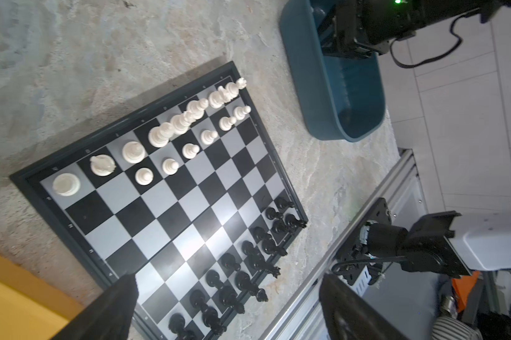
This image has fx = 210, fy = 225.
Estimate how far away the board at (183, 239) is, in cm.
22.4
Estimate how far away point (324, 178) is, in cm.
39.4
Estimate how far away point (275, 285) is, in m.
0.322
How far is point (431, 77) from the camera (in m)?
0.501
